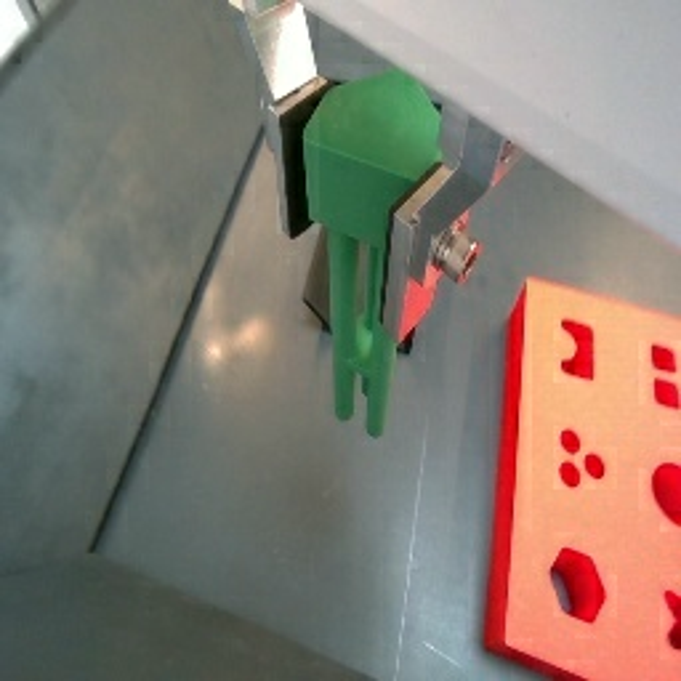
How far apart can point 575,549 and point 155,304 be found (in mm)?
379

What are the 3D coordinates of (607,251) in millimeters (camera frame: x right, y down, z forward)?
(298, -73, 446)

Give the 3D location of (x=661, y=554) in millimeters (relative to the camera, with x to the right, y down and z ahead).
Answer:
(223, 109, 279)

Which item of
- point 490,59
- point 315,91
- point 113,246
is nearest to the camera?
point 490,59

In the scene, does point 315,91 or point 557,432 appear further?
point 557,432

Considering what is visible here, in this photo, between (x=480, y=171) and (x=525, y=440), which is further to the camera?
(x=525, y=440)

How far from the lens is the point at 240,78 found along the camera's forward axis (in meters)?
0.516

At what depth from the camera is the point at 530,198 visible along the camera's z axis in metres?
0.480

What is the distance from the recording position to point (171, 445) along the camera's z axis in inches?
14.64

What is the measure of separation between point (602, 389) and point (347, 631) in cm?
24.6

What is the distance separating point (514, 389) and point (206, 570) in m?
0.276

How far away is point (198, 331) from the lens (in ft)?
1.373

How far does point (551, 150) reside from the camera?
6.5cm

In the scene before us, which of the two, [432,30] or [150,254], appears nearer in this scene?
[432,30]

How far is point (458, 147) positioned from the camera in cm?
9.7

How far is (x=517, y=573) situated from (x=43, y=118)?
462 millimetres

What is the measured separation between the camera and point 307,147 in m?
0.137

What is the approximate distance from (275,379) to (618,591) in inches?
11.40

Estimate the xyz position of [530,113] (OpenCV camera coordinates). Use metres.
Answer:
(0.031, -0.027, 0.064)

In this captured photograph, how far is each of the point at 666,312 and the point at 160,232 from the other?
0.510 metres

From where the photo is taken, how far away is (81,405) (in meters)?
0.340

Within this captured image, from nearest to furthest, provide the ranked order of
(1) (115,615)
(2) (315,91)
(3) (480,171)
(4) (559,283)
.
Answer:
(3) (480,171) → (2) (315,91) → (1) (115,615) → (4) (559,283)

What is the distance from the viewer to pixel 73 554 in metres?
0.323
